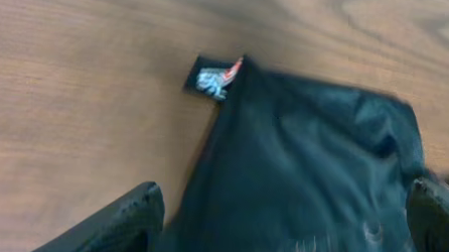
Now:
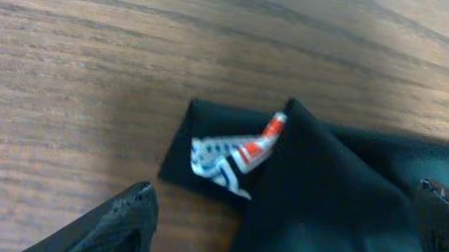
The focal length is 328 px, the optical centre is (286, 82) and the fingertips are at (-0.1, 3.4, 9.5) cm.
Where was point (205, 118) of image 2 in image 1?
[205, 63]
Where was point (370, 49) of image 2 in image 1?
[288, 37]
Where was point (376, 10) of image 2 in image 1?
[290, 18]
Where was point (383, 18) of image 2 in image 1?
[294, 22]
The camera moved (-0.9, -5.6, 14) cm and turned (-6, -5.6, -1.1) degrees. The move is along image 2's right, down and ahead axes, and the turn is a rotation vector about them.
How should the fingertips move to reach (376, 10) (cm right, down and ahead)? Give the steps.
In image 1: (290, 18)
Lens distortion: small
Without the rotation = (290, 18) rotated by (6, 5.6, 1.1) degrees = (324, -19)
Disparity in x = 324 - 376 = -52 px
Pixels from centre = 324 - 286 = 38 px
Depth = (focal length * move right - pixels from centre * move ahead) / disparity = (328 * (-0.9) - 38 * 14) / (-52) = (-295.2 - 532) / (-52) = -827.2 / (-52) = 15.9 cm
Right of the camera = (x - centre x) * depth / focal length = (376 - 286) * 15.9 / 328 = 4.4 cm
Down from the camera = (y - centre y) * depth / focal length = (10 - 82) * 15.9 / 328 = -3.5 cm
From the fingertips = (right, down, depth) - fingertips = (4.4, -3.5, 15.9) - (-0.1, 3.4, 9.5) = (4.5, -6.9, 6.4) cm
If I closed now, would that point be between the fingertips? no
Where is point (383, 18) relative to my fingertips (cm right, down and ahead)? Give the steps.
In image 1: (294, 22)
Lens distortion: small
Without the rotation = (294, 22) rotated by (6, 5.6, 1.1) degrees = (328, -14)
Disparity in x = 328 - 383 = -55 px
Pixels from centre = 328 - 286 = 42 px
Depth = (focal length * move right - pixels from centre * move ahead) / disparity = (328 * (-0.9) - 42 * 14) / (-55) = (-295.2 - 588) / (-55) = -883.2 / (-55) = 16.1 cm
Right of the camera = (x - centre x) * depth / focal length = (383 - 286) * 16.1 / 328 = 4.8 cm
Down from the camera = (y - centre y) * depth / focal length = (18 - 82) * 16.1 / 328 = -3.1 cm
From the fingertips = (right, down, depth) - fingertips = (4.8, -3.1, 16.1) - (-0.1, 3.4, 9.5) = (4.9, -6.5, 6.6) cm
If I closed now, would that point be between the fingertips? no
